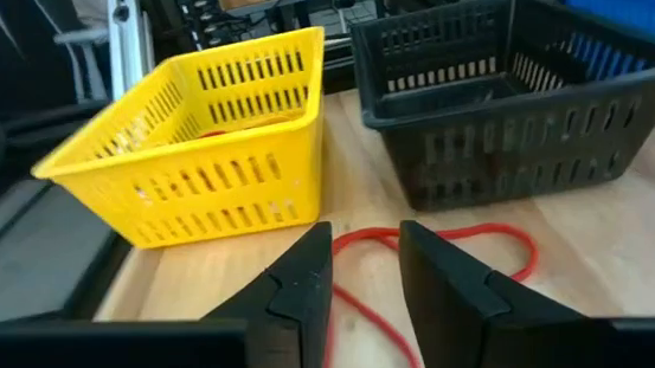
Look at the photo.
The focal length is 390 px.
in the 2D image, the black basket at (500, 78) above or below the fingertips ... above
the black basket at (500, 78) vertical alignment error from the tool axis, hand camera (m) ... 0.03 up
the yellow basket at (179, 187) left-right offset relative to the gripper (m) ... 0.07 left
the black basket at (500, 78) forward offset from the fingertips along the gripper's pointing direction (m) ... 0.17
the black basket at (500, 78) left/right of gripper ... right
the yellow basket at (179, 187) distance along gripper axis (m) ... 0.04
